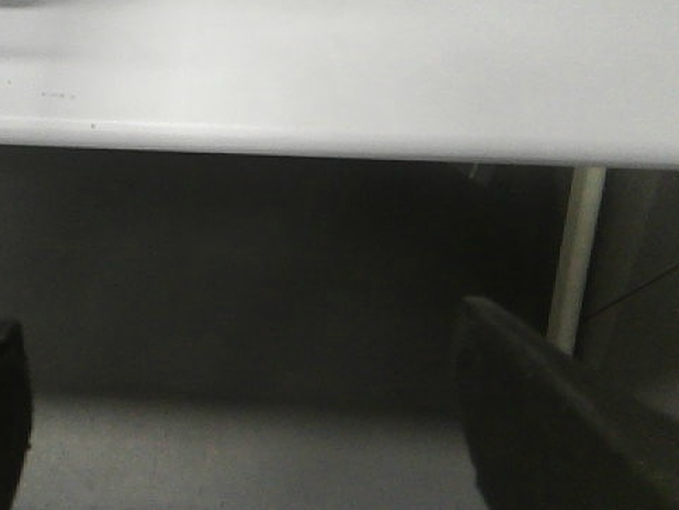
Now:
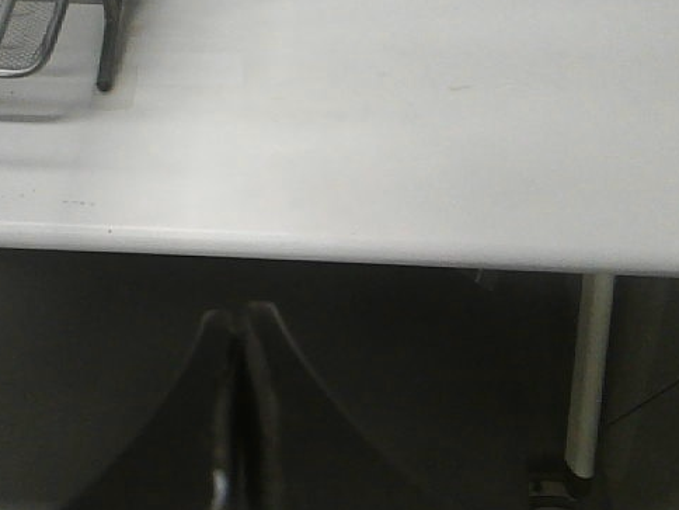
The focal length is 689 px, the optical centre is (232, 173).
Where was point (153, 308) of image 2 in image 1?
[143, 206]
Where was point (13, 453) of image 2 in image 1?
hidden
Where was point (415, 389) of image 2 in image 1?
[403, 282]
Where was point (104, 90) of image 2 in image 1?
out of view
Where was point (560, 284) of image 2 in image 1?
[551, 178]
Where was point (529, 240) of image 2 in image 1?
[536, 131]
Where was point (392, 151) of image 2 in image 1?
[393, 36]
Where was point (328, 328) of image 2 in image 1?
[318, 223]
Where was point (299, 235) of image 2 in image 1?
[293, 127]
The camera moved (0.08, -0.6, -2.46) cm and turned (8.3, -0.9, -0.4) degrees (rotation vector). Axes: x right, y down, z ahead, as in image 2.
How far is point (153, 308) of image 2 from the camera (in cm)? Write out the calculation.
In image 1: (143, 206)
Lens distortion: small
With the camera's turn undone = (143, 206) rotated by (-8.3, 0.9, 0.4) degrees = (152, 307)
Shift in x = 152 - 153 = -1 px, too small to triangulate
Estimated depth: about 108.6 cm
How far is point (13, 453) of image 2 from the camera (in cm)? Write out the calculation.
In image 1: hidden, so can't triangulate
Estimated depth: about 108.1 cm
